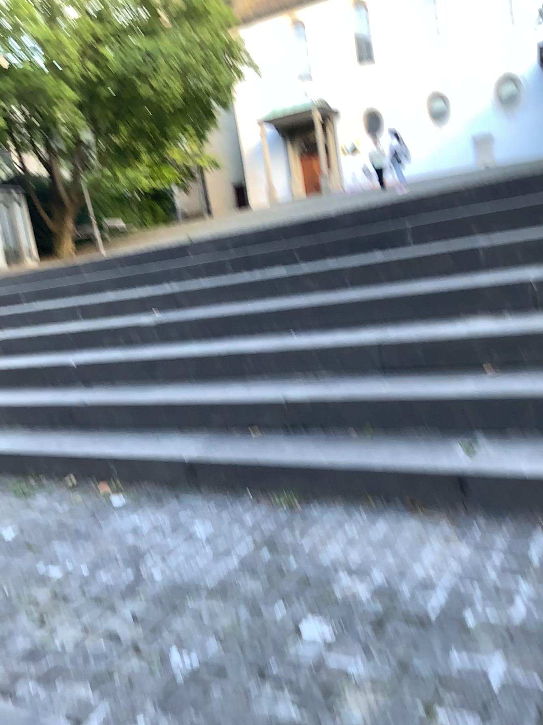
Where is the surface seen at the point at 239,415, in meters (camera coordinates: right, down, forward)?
(-0.15, 0.24, 3.00)

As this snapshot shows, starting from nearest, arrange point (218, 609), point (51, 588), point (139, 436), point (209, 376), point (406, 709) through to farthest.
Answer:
point (406, 709)
point (218, 609)
point (51, 588)
point (139, 436)
point (209, 376)

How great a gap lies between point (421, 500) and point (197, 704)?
1.07 m

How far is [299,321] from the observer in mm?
3493

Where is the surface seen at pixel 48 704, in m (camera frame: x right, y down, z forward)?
(-0.53, 0.80, 1.53)

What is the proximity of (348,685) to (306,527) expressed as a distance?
2.81 ft

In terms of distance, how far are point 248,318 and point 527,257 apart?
1.53m

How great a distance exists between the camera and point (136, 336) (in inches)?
165

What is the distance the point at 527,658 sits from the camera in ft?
4.70

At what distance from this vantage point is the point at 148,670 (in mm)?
1597

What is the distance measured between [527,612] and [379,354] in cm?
149

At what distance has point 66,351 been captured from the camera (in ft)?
14.4

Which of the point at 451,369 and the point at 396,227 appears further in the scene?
the point at 396,227

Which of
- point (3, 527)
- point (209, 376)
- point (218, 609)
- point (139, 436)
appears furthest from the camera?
point (209, 376)

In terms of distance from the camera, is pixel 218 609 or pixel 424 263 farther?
pixel 424 263

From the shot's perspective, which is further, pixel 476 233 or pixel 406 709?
pixel 476 233

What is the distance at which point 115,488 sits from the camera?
3.00 meters

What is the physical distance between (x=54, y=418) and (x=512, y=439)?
251 cm

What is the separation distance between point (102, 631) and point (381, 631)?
78 cm

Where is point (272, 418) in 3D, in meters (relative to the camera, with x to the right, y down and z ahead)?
(0.01, 0.25, 2.87)

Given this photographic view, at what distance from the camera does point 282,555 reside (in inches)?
82.4

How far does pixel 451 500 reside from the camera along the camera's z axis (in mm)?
2167

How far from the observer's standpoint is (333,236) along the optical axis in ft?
14.0
